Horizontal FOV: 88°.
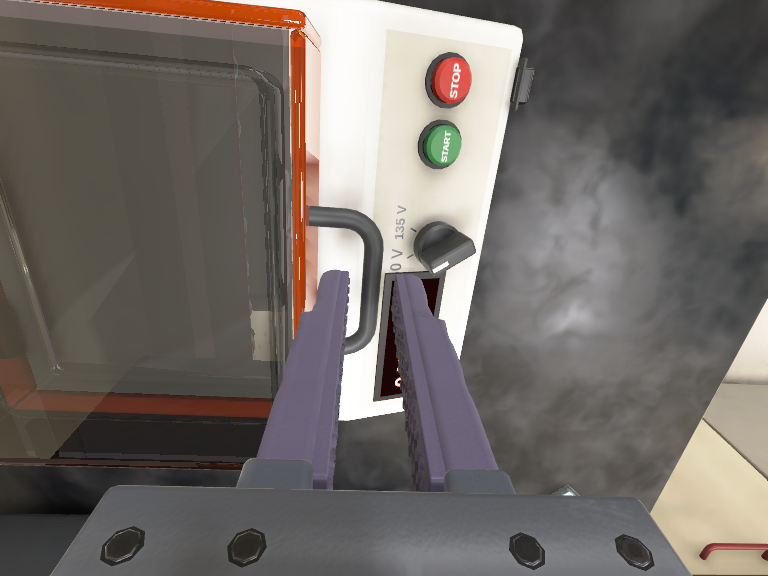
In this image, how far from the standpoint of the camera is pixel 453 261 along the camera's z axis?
0.625 feet

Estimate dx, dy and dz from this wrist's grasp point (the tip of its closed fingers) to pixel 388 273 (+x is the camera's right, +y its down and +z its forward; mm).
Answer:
(8, -9, 40)

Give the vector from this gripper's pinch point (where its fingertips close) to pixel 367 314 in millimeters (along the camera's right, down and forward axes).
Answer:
(-2, 10, 3)

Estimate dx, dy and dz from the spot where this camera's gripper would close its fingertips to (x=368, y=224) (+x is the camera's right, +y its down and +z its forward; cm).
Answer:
(-0.1, -2.6, -1.3)

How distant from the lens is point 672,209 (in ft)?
0.853

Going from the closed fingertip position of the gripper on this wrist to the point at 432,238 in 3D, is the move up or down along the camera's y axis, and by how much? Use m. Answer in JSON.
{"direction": "up", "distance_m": 0.026}

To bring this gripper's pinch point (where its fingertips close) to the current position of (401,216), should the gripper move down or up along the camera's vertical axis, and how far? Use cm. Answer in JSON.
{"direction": "up", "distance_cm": 3.7}

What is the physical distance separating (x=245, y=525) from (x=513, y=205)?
24.1 cm

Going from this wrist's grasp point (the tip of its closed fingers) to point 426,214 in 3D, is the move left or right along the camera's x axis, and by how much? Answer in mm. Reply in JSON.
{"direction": "right", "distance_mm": 27}

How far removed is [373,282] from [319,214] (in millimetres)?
35

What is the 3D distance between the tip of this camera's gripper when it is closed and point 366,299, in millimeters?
4

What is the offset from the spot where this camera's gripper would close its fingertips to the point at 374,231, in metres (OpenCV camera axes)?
(0.002, -0.023, -0.012)

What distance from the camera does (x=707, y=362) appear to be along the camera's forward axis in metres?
0.315

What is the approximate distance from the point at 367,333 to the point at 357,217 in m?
0.052

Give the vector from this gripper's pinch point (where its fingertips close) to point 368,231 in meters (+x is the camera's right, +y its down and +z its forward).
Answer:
(-0.001, -0.023, -0.013)

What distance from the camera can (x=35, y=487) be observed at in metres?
0.340

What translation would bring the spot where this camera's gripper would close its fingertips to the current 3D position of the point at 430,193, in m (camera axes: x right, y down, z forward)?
(0.029, -0.048, 0.030)

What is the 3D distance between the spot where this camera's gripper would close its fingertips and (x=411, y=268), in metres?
0.051

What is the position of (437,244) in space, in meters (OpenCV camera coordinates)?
(0.027, -0.022, 0.198)

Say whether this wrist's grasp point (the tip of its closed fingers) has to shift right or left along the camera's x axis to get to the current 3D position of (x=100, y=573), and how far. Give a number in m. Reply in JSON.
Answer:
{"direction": "left", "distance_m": 0.028}
